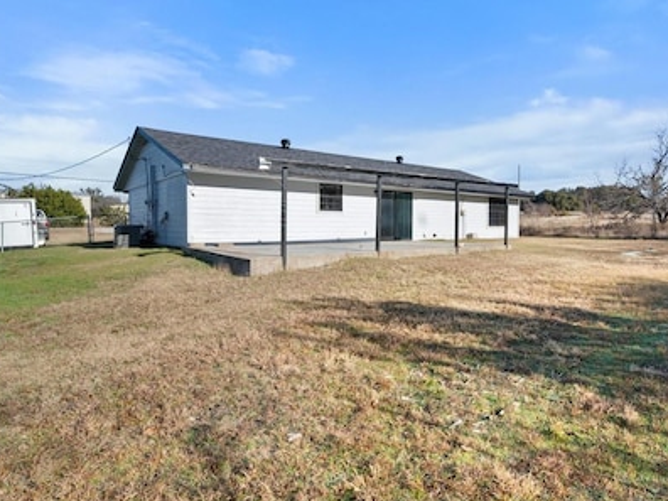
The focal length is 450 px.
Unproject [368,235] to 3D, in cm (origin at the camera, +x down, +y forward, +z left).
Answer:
(-57, 1638, -138)

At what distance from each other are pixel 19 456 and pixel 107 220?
124 feet

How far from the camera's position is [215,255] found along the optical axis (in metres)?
11.0

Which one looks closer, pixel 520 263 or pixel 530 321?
pixel 530 321

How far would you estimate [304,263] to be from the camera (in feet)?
33.8

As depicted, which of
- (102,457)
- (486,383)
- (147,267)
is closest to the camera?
(102,457)

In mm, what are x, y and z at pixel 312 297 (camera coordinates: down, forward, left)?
(729, 7238, 261)

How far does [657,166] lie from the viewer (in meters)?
25.6

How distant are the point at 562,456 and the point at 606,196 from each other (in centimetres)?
3170

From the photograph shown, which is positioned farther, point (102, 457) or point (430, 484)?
point (102, 457)

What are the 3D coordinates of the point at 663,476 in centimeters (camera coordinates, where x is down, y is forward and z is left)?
(120, 216, -174)

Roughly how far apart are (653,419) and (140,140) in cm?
1700

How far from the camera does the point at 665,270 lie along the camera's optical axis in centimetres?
981

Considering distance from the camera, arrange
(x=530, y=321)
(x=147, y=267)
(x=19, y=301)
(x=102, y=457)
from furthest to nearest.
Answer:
1. (x=147, y=267)
2. (x=19, y=301)
3. (x=530, y=321)
4. (x=102, y=457)

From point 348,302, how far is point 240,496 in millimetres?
4516

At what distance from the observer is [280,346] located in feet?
15.9

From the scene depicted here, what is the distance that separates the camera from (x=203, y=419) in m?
3.32

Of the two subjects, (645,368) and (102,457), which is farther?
(645,368)

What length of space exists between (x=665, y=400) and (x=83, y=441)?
3.93 meters

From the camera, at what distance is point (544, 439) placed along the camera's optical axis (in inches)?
105

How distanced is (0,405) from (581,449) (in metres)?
4.09

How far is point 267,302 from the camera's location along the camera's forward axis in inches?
277

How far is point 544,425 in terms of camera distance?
2832 mm
